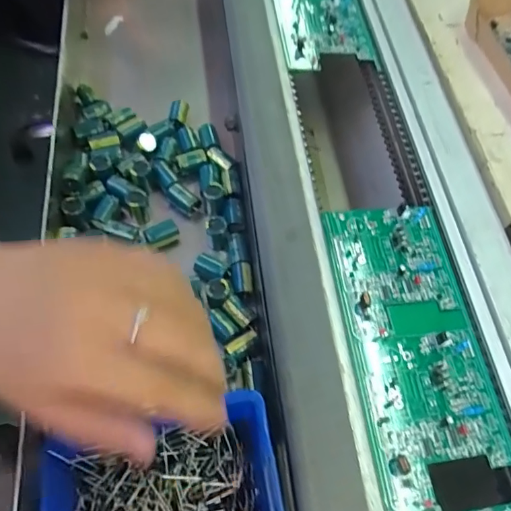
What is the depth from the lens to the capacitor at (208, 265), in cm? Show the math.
Edge pixels: (193, 267), (227, 267)
True size parallel to the image plane ≈ 2.8 cm
Size in the image = 227 − 193 = 34 px
Focal length ≈ 460 px
Depth = focal length × true size ÷ size in the image = 460 × 2.8 ÷ 34 = 37.9 cm
